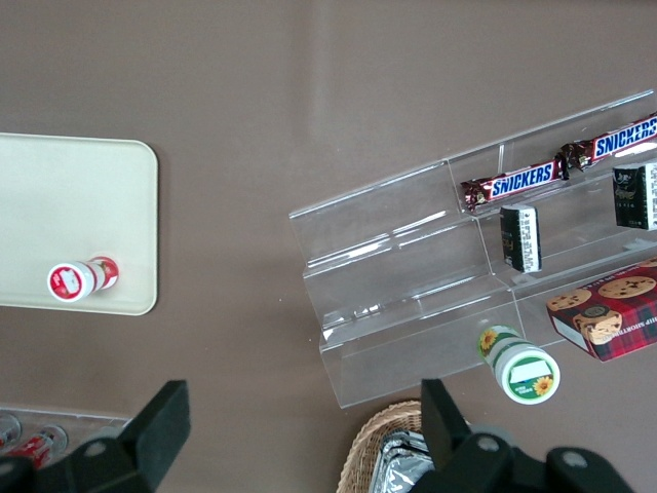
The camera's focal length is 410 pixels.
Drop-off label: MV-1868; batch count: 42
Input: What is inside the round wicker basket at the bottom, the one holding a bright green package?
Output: The package in the wicker basket is shiny silver, not bright green.
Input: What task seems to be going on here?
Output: Sorting or stocking packaged snacks and small containers
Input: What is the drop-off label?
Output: MV-1868
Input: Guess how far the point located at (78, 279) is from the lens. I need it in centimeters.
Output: 52.9 centimeters
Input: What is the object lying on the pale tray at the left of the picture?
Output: It is a small red and white cylindrical container.
